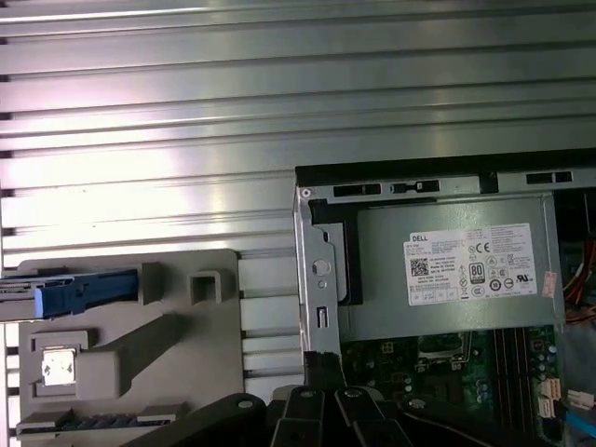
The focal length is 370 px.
(1) Order the grey moulded holder seen at <186, 354> and the disk seen at <79, 296> by distance to the camera: which is closest?
[a] the grey moulded holder [b] the disk
Solution: [b]
(2) Is point <594, 255> farther from the camera than point <90, 169>, or is it the other way around?
[a] point <594, 255> [b] point <90, 169>
Solution: [b]
(3) Point <97, 395> or point <119, 80>: which one is farther away from the camera?
[a] point <97, 395> [b] point <119, 80>
Solution: [b]
(4) distance camera point <94, 319>
[a] 361 mm [b] 97 mm [c] 187 mm
Solution: [a]
(5) how far away is point <560, 360> from the camera in this shot
[a] 359 mm [b] 1472 mm [c] 2983 mm [d] 727 mm
Solution: [a]
(6) How far does point <291, 237> lie from the point of view of this shot?
[a] 1171 mm [b] 801 mm [c] 375 mm [d] 548 mm
Solution: [c]
